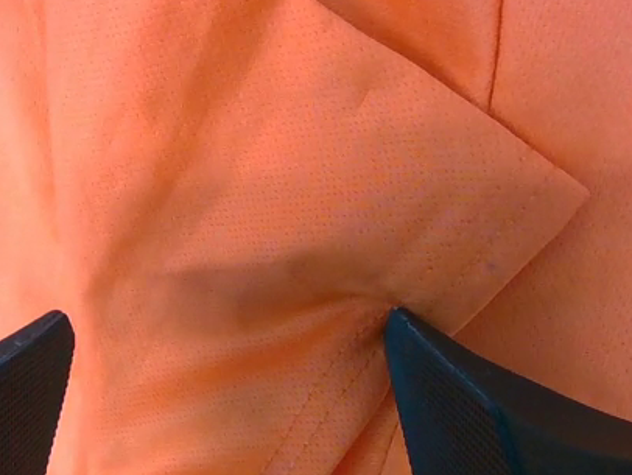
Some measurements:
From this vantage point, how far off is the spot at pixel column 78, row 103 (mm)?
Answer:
146 mm
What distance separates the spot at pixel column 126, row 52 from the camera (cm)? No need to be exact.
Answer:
14 cm
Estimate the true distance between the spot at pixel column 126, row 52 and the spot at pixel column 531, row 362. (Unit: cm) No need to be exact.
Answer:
12 cm
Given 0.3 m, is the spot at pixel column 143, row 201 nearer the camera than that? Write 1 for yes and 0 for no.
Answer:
1
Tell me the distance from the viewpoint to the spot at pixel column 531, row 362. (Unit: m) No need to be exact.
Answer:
0.15 m
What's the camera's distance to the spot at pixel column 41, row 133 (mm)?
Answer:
167 mm
